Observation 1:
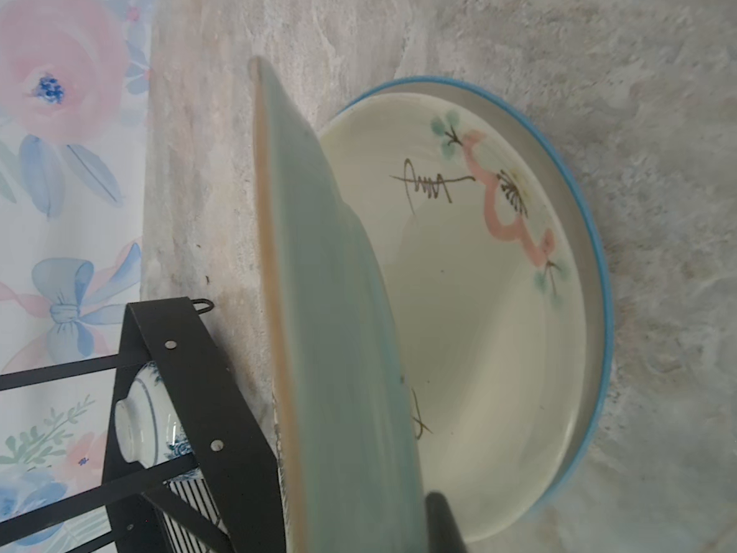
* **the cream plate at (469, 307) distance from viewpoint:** 18.7cm
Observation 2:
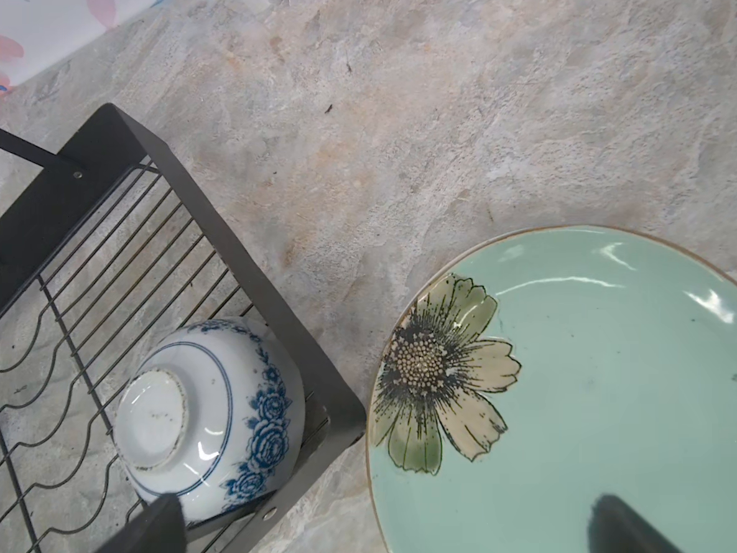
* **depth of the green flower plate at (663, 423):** 19.6cm
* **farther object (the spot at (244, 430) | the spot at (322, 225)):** the spot at (322, 225)
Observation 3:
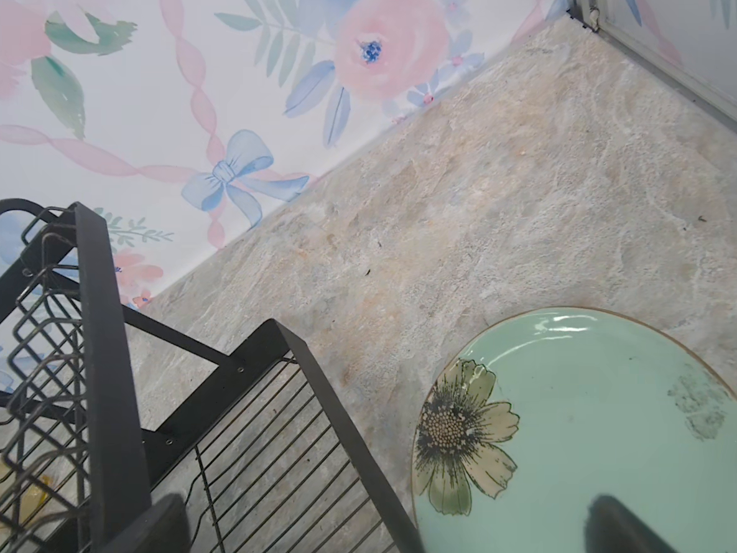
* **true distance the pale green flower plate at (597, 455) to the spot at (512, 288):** 14.4cm
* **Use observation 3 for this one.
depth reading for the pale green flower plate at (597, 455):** 25.8cm
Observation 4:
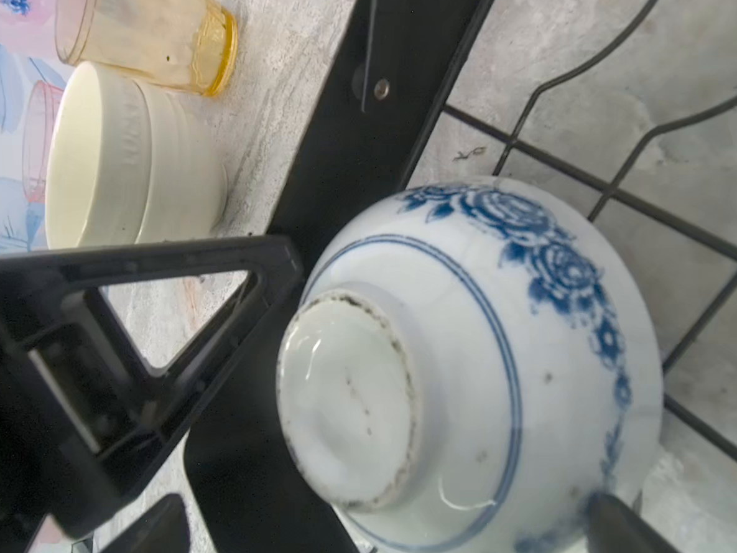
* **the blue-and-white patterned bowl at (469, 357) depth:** 8.6cm
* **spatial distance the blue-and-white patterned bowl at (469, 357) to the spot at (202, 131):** 25.2cm
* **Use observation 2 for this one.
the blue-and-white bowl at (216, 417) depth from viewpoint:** 20.2cm
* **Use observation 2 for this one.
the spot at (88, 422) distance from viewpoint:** 34.1cm
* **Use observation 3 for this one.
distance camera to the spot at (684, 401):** 23.7cm
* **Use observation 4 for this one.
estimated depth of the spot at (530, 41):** 15.6cm
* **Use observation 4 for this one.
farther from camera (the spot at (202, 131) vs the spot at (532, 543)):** the spot at (202, 131)
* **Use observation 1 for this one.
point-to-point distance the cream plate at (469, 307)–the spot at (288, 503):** 13.6cm
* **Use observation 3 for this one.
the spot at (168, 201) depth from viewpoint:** 61.5cm
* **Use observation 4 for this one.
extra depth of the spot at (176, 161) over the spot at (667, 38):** 12.6cm
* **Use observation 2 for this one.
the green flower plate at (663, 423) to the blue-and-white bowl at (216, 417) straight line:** 21.6cm
